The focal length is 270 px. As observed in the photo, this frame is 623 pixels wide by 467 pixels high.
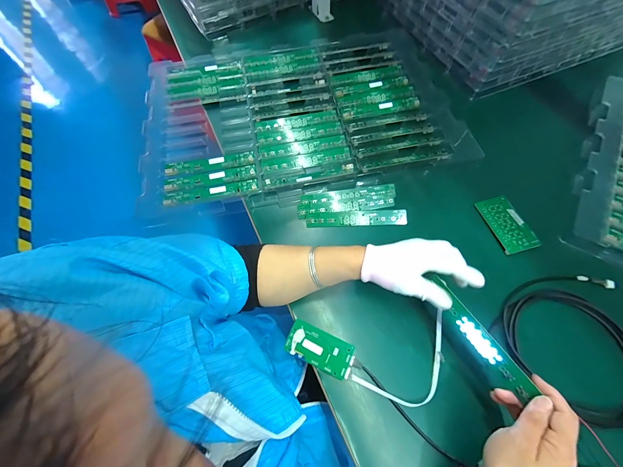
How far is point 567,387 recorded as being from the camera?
14.48 inches

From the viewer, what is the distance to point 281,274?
1.297 ft

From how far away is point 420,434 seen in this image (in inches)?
13.72

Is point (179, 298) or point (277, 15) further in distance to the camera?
point (277, 15)

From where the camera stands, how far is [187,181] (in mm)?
526

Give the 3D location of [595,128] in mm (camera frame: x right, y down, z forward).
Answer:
(567, -209, 543)

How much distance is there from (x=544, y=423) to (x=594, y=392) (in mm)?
158

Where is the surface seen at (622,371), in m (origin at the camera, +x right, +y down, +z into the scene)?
(0.422, 0.187, 0.369)

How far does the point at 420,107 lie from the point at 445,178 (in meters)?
0.189

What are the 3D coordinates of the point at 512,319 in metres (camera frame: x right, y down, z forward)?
(0.304, 0.130, 0.412)

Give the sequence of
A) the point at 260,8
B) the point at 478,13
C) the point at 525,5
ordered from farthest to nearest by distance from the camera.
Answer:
the point at 260,8 > the point at 478,13 > the point at 525,5

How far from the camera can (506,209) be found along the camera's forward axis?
0.485 meters

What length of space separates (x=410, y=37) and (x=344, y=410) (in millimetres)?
855

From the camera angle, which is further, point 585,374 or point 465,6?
point 465,6

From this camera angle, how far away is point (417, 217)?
49.1 cm

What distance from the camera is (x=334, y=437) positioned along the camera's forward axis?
0.466m

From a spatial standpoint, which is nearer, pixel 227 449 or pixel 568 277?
pixel 227 449

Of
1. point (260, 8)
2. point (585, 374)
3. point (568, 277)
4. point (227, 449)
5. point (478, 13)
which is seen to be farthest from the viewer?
point (260, 8)

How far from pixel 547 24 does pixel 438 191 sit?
356 millimetres

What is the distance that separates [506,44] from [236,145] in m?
0.561

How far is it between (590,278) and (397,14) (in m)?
0.758

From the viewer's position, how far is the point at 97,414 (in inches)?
4.78

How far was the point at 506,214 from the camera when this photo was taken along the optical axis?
0.481 meters
